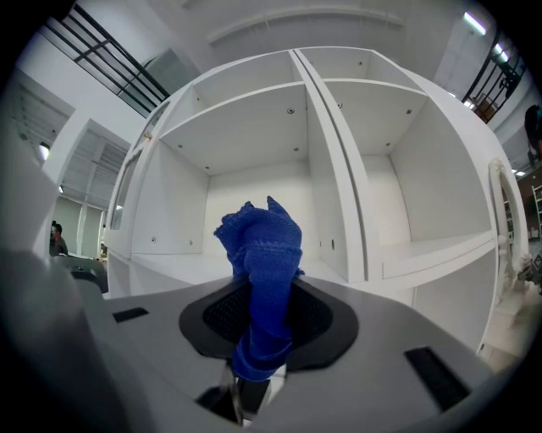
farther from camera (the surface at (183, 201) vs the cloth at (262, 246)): surface at (183, 201)
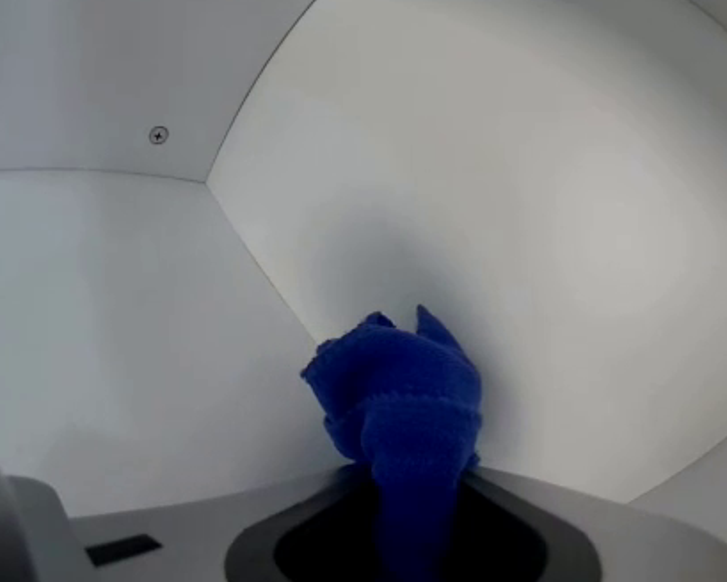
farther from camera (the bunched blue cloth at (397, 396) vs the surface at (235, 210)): surface at (235, 210)
